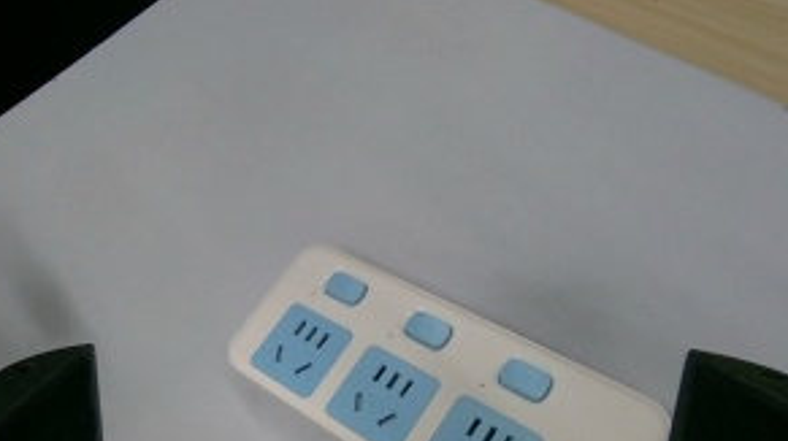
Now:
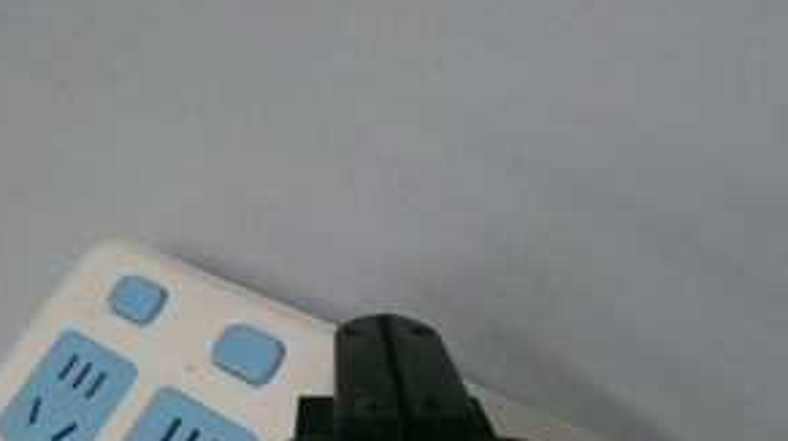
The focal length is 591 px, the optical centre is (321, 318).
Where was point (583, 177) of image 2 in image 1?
[639, 236]
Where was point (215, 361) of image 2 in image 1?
[407, 333]
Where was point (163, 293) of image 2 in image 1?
[365, 286]
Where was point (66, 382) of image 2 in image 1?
[300, 337]
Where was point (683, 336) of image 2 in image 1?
[693, 345]
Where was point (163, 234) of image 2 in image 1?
[334, 239]
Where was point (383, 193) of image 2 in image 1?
[500, 230]
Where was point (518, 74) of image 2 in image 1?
[600, 156]
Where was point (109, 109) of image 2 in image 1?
[279, 135]
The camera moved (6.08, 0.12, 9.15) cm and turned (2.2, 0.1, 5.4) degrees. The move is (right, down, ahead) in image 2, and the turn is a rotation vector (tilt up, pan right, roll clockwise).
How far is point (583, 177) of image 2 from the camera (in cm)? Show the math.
Same point in image 1: (639, 236)
Lens distortion: small
Corrected for the turn = (639, 236) rotated by (-2.2, -0.1, -5.4) degrees = (628, 230)
Disparity in y = 230 - 177 = 53 px
Pixels from centre = 230 - 318 = -88 px
Depth = (focal length × move down - pixels from centre × move ahead) / disparity = (591 × 0.12 - (-88) × 9.15) / 53 = (70.92 - (-805.2)) / 53 = 876.12 / 53 = 16.5 cm
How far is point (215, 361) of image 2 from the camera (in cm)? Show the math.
Same point in image 1: (407, 333)
Lens distortion: small
Corrected for the turn = (407, 333) rotated by (-2.2, -0.1, -5.4) degrees = (408, 348)
Disparity in x = 408 - 215 = 193 px
Pixels from centre = 408 - 321 = 87 px
Depth = (focal length × move right - pixels from centre × move ahead) / disparity = (591 × 6.08 - 87 × 9.15) / 193 = (3593.28 - 796.05) / 193 = 2797.23 / 193 = 14.5 cm
